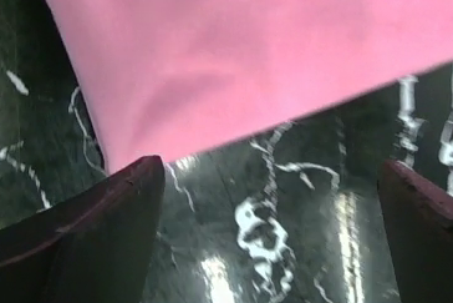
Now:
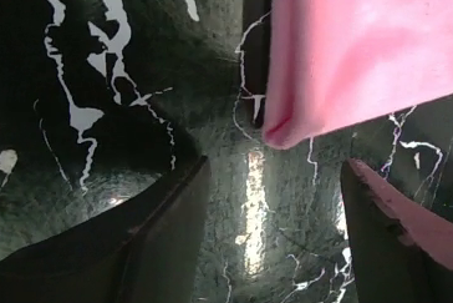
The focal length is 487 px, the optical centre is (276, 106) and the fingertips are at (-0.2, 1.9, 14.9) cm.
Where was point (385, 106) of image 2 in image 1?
[212, 137]
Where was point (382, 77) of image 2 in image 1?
[197, 115]
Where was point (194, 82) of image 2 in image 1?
[41, 136]
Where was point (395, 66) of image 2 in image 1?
[206, 105]
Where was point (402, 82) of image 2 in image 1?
[220, 117]
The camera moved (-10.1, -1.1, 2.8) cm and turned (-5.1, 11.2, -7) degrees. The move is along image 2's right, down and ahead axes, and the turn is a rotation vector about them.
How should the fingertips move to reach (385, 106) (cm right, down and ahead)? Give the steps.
In image 1: (212, 137)
Lens distortion: small
Without the rotation = (212, 137) rotated by (5.1, -11.2, 7) degrees = (111, 80)
Shift in x = 111 - 385 = -274 px
Pixels from centre = 111 - 276 = -165 px
Depth = (focal length · move right - pixels from centre · move ahead) / shift = (487 · (-10.1) - (-165) · 2.8) / (-274) = (-4918.7 - (-462)) / (-274) = -4456.7 / (-274) = 16.3 cm
Right of the camera = (x - centre x) · depth / focal length = (385 - 276) · 16.3 / 487 = 3.6 cm
Down from the camera = (y - centre y) · depth / focal length = (106 - 106) · 16.3 / 487 = 0.0 cm
Offset = (right, down, depth) - fingertips = (3.6, 0.0, 16.3) - (-0.2, 1.9, 14.9) = (3.8, -1.9, 1.4) cm
Would the fingertips close on that exact spot? no
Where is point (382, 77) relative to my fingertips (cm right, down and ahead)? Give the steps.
In image 1: (197, 115)
Lens distortion: small
Without the rotation = (197, 115) rotated by (5.1, -11.2, 7) degrees = (97, 55)
Shift in x = 97 - 382 = -285 px
Pixels from centre = 97 - 276 = -179 px
Depth = (focal length · move right - pixels from centre · move ahead) / shift = (487 · (-10.1) - (-179) · 2.8) / (-285) = (-4918.7 - (-501.2)) / (-285) = -4417.5 / (-285) = 15.5 cm
Right of the camera = (x - centre x) · depth / focal length = (382 - 276) · 15.5 / 487 = 3.4 cm
Down from the camera = (y - centre y) · depth / focal length = (77 - 106) · 15.5 / 487 = -0.9 cm
Offset = (right, down, depth) - fingertips = (3.4, -0.9, 15.5) - (-0.2, 1.9, 14.9) = (3.6, -2.8, 0.6) cm
Would the fingertips close on that exact spot? no
